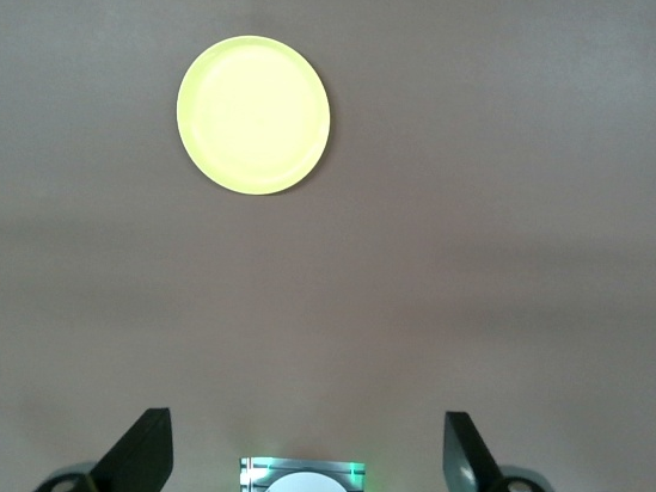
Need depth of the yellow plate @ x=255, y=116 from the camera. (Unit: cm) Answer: About 58.0 cm from the camera.
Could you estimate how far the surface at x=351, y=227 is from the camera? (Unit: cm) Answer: Somewhere near 61.0 cm.
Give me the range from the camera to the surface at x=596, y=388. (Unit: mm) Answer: It's about 653 mm away.
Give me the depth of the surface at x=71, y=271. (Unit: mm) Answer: The camera is 644 mm from the surface at x=71, y=271.
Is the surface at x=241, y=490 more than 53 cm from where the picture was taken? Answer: yep
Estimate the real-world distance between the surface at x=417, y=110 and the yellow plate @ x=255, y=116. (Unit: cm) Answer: I'd say 20.1 cm.
